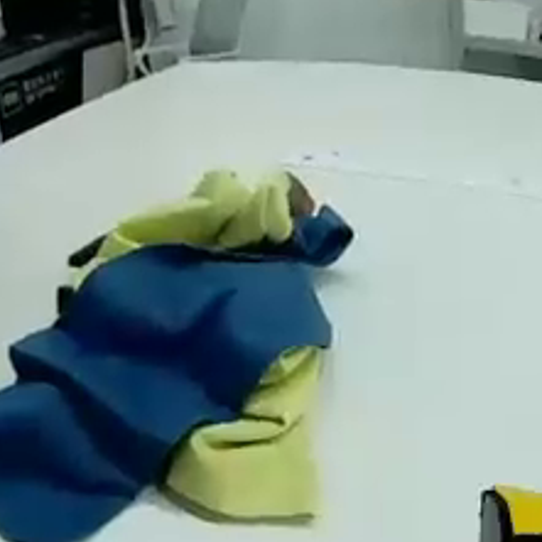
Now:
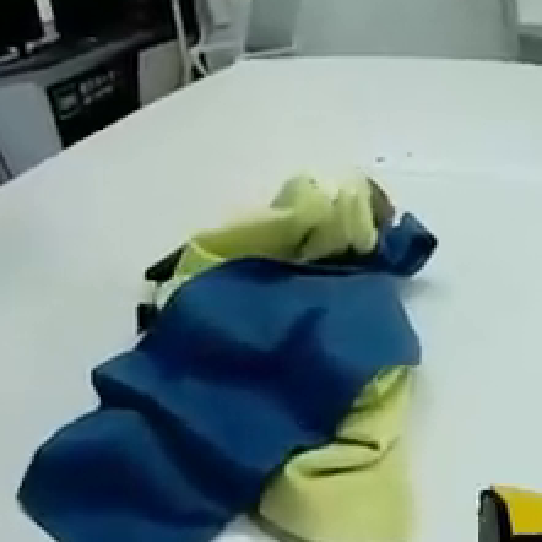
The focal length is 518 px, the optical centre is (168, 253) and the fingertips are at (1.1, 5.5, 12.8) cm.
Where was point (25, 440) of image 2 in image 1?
out of view
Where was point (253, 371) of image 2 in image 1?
[165, 350]
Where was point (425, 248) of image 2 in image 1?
[341, 240]
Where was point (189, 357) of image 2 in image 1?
[104, 336]
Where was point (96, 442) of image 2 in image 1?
[13, 415]
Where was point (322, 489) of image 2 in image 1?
[228, 461]
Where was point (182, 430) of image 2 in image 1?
[95, 404]
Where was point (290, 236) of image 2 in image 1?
[208, 225]
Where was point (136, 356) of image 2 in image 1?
[52, 334]
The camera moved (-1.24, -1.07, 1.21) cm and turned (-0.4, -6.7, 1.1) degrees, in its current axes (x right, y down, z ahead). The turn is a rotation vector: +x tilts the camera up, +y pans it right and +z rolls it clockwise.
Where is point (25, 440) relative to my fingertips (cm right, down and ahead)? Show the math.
Same point in image 1: out of view, so can't triangulate
Depth ≈ 27.5 cm
Right of the camera ≈ -8.2 cm
Down from the camera ≈ 10.7 cm
Offset = (right, down, depth) − fingertips = (-8.2, 10.7, 27.5) − (1.1, 5.5, 12.8) = (-9.3, 5.2, 14.7) cm
Would the fingertips close on that exact spot? no
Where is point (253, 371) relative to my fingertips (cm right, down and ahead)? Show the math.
Same point in image 1: (165, 350)
Lens distortion: too large to triangulate
Depth ≈ 24.6 cm
Right of the camera ≈ 4.1 cm
Down from the camera ≈ 5.8 cm
Offset = (right, down, depth) − fingertips = (4.1, 5.8, 24.6) − (1.1, 5.5, 12.8) = (3.0, 0.3, 11.8) cm
Would the fingertips close on that exact spot? no
